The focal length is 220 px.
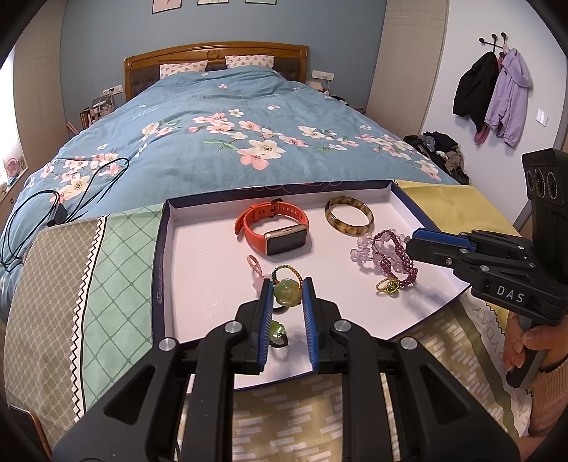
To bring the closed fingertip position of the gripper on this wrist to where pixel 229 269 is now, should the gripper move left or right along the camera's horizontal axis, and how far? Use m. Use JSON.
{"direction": "left", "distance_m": 0.050}

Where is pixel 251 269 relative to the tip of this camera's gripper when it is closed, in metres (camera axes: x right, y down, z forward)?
(-0.031, 0.001, 0.060)

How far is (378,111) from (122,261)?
2.625 m

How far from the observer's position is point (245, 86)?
131.4 centimetres

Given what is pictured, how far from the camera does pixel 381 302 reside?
17.8 cm

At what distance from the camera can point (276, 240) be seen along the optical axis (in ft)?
0.635

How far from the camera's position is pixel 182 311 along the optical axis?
0.502 feet

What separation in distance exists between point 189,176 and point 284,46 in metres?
1.991

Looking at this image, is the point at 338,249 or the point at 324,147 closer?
the point at 338,249

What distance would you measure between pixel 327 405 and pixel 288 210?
192 mm

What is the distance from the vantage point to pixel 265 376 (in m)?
0.126

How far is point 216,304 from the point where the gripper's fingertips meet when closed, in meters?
0.069

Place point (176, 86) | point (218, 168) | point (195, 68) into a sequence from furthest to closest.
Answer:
point (195, 68)
point (176, 86)
point (218, 168)

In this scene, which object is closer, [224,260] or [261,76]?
[224,260]

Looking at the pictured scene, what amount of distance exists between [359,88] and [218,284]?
105.67 inches

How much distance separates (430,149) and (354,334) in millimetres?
1740

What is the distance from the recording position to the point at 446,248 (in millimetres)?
132

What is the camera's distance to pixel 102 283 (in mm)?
151

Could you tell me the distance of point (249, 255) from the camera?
0.630ft

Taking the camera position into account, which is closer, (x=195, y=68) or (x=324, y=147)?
(x=324, y=147)

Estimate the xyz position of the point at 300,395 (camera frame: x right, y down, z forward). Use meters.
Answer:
(0.009, 0.114, 0.119)

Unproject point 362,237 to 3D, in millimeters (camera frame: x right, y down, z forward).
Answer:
(84, 10, 229)

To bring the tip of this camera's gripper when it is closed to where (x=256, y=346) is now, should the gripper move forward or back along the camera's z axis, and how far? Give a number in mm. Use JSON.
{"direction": "back", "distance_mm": 58}

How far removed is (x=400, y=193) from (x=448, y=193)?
7.34 inches

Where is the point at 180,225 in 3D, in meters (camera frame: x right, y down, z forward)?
(-0.115, -0.004, 0.218)

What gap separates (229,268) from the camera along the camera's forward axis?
0.189m

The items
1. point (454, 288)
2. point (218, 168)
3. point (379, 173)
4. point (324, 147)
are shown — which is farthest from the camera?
point (324, 147)
